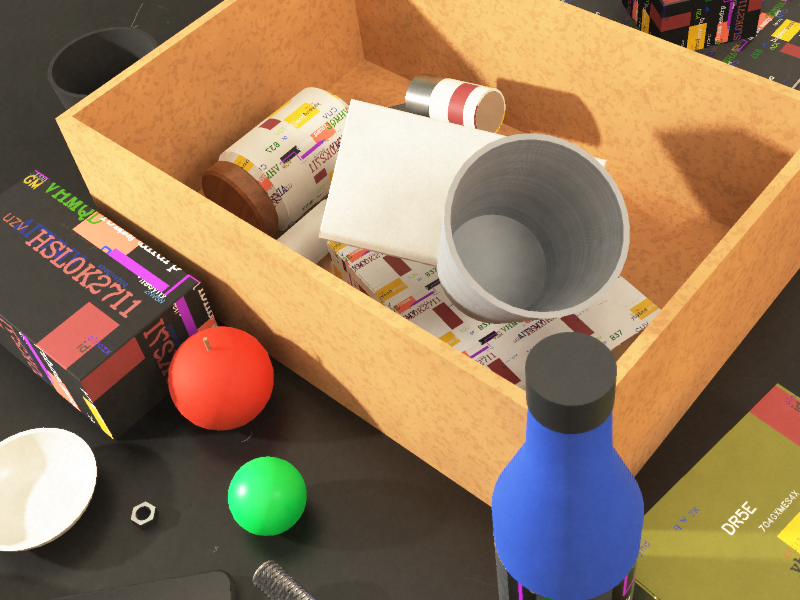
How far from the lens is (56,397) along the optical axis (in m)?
0.66

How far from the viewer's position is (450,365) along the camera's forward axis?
493 millimetres

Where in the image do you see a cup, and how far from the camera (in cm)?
(531, 231), 56.4 cm

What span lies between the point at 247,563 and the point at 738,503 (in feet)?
0.85

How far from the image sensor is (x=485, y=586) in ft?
1.79

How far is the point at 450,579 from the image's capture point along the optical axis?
0.55 meters

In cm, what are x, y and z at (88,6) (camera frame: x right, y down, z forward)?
(-27.7, -26.1, 93.2)

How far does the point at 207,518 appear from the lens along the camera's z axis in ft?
1.93

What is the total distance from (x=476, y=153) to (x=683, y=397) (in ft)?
0.64

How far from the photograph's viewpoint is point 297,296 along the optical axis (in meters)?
0.56

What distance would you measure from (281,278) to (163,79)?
200 mm

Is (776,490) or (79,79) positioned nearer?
(776,490)

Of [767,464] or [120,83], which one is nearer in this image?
[767,464]

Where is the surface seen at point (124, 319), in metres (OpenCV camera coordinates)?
(-0.159, 0.011, 0.606)

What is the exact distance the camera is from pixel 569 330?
603mm

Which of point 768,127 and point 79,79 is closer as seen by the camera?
point 768,127

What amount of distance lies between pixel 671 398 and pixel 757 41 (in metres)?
0.33

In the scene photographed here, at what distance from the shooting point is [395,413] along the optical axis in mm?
579

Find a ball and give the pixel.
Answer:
[267,496]
